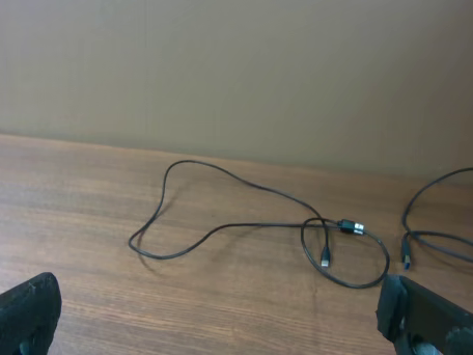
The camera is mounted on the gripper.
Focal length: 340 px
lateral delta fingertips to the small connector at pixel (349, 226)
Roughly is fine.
Right: 163 millimetres

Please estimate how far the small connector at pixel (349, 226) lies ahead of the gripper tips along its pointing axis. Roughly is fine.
303 millimetres

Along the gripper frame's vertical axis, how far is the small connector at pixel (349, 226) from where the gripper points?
Down: 186 millimetres

